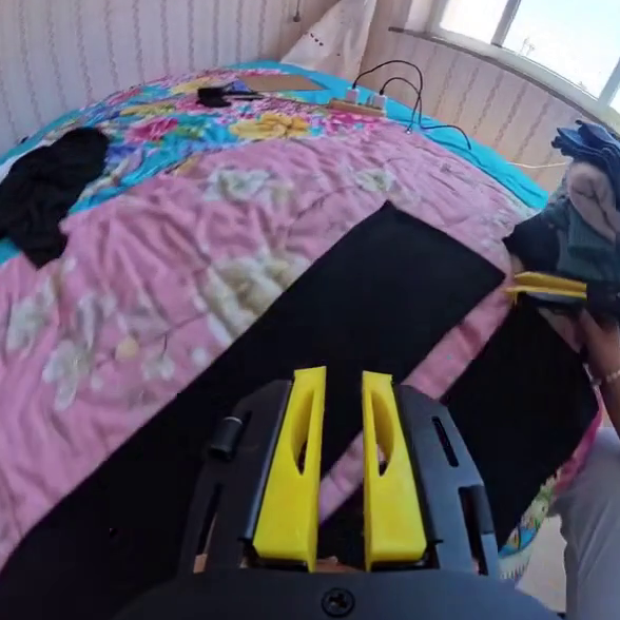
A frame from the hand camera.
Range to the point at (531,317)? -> approx. 42.4 centimetres
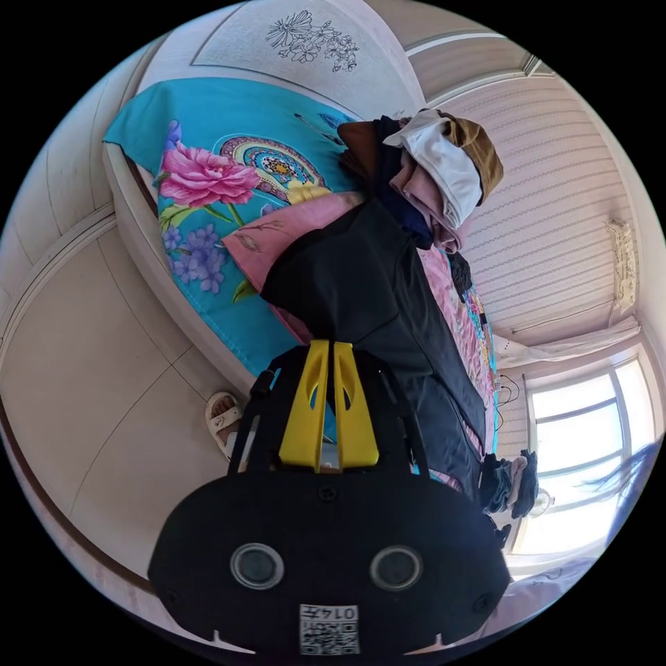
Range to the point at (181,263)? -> approx. 19.2 centimetres
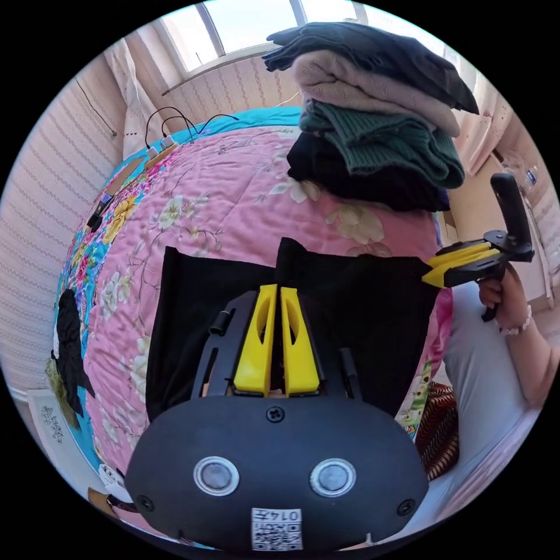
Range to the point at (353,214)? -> approx. 27.3 centimetres
